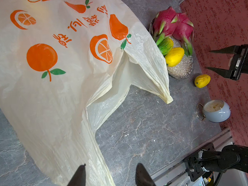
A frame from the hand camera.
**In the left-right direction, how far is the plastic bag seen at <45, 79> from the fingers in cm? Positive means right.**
-9.0

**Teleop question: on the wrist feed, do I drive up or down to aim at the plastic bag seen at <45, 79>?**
up

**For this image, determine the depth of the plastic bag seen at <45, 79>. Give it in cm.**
18.4

